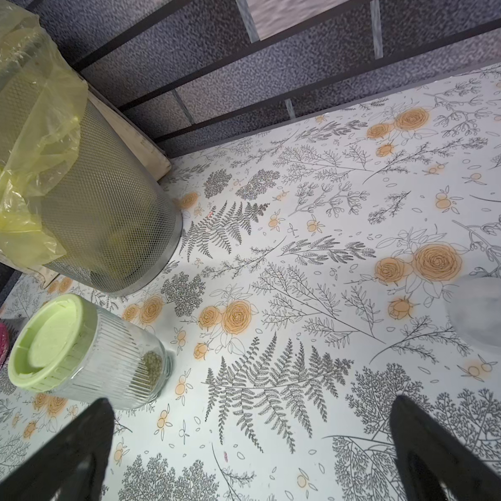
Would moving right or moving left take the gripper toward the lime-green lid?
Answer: left
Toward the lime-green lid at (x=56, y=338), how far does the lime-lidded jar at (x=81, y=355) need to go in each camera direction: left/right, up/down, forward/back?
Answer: left: 0.031 meters, up: 0.010 meters, forward: 0.015 meters
